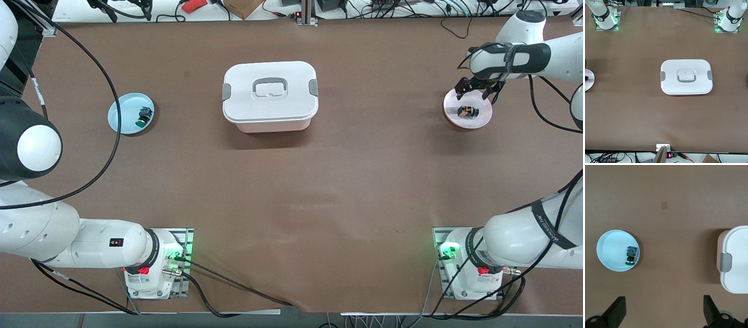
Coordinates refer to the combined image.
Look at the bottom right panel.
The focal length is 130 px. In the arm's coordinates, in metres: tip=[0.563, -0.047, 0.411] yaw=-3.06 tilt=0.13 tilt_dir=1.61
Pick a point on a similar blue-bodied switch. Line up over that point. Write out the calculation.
Similar blue-bodied switch: at (630, 255)
Where the gripper would land: (671, 241)
Gap right in the picture ≈ -0.173 m
Gap up in the picture ≈ -0.050 m
Picture right, in the arm's axes = (cos(yaw), sin(yaw)) = (cos(-3.06), sin(-3.06)) = (-0.997, -0.082)
Picture up, in the arm's axes = (-sin(yaw), cos(yaw)) = (0.082, -0.997)
Move = gap right × picture right + gap up × picture up = -0.173 × (-0.997, -0.082) + (-0.050) × (0.082, -0.997) = (0.168, 0.064) m
New position = tip + move = (0.563, -0.047) + (0.168, 0.064) = (0.731, 0.017) m
Distance to move = √(0.168² + 0.064²) = 0.180 m
Lined up before moving (within 0.02 m)? 0.180 ≥ 0.02, so no
